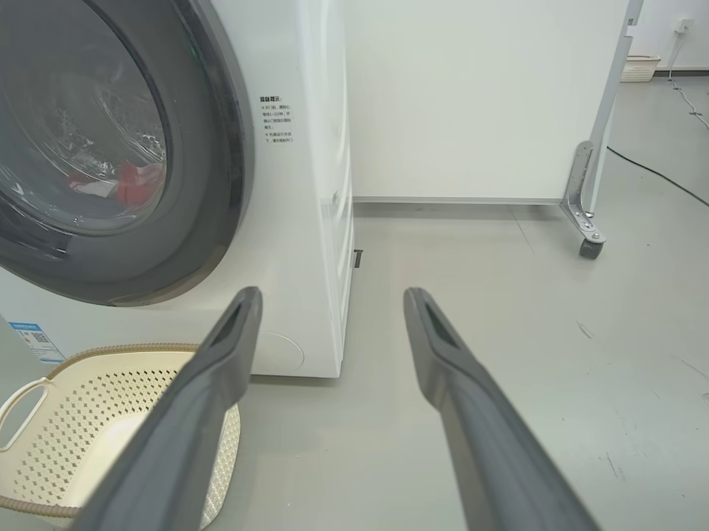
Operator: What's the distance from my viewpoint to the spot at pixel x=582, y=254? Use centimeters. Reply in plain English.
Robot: Along the camera's viewing axis, the spot at pixel x=582, y=254 is 89.1 centimeters out.
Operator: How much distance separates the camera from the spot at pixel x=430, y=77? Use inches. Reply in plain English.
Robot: Looking through the camera, the spot at pixel x=430, y=77 is about 31.8 inches away.
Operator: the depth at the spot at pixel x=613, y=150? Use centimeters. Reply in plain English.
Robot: Measured from the camera, the spot at pixel x=613, y=150 is 139.6 centimeters away.
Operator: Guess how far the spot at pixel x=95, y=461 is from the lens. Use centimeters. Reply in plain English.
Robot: In camera coordinates, the spot at pixel x=95, y=461 has a depth of 48.6 centimeters.
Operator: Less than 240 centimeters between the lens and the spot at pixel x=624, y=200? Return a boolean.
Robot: true
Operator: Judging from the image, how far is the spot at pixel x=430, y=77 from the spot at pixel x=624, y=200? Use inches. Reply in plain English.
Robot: The 3D distance between the spot at pixel x=430, y=77 and the spot at pixel x=624, y=200 comes to 28.2 inches.
